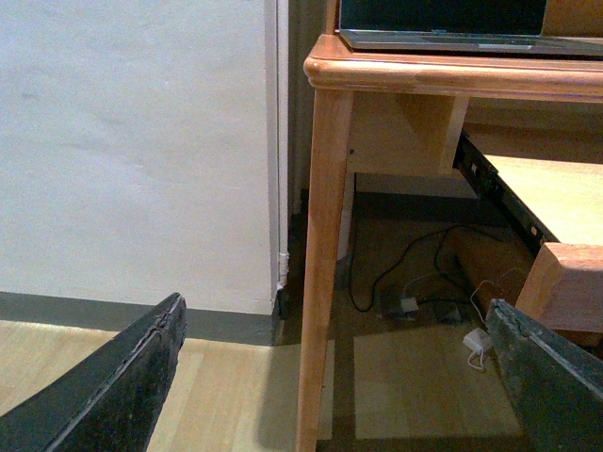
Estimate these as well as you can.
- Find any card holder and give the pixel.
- No card holder in view, so I can't say.
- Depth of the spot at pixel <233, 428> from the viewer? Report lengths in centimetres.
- Around 81.0 centimetres
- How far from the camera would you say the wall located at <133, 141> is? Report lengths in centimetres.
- Around 70.9 centimetres
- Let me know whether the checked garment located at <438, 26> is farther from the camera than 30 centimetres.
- I don't see a checked garment.
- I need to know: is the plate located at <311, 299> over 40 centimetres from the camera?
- I don't see a plate.
